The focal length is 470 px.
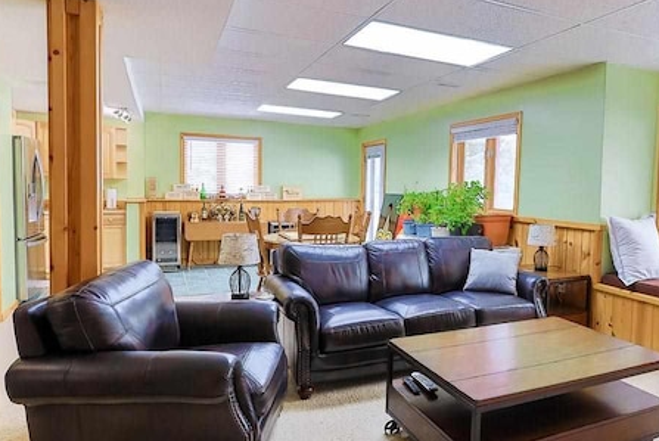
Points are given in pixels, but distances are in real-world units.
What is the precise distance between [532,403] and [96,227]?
2426 millimetres

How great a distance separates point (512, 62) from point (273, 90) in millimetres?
2717

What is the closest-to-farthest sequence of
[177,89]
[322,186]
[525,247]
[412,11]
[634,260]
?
[412,11] < [634,260] < [525,247] < [177,89] < [322,186]

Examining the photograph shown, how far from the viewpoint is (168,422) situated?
185 centimetres

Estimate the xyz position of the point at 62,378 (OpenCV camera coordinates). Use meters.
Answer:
(-0.94, 0.56, 1.79)

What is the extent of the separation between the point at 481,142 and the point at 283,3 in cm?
321

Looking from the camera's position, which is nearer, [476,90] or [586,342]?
[586,342]

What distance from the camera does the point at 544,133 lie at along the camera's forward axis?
422 centimetres

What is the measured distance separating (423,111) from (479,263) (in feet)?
10.2

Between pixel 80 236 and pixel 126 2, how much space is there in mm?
1246

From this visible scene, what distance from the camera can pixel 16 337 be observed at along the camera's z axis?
1877mm

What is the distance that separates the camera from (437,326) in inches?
122

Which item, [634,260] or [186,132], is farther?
[186,132]

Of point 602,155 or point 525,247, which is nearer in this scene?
point 602,155

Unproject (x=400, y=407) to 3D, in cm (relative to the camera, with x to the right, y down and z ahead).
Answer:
(36, 94, 232)

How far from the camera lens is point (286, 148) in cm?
819

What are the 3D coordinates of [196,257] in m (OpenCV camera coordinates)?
(-2.01, 0.57, 7.48)

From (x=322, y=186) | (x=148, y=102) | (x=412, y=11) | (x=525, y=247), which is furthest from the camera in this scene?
(x=322, y=186)

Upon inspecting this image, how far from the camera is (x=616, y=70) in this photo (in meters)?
3.60

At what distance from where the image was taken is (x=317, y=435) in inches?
95.7

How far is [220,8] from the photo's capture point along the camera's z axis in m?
2.59

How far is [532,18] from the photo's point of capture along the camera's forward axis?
2767 millimetres

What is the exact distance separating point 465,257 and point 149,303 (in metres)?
2.51
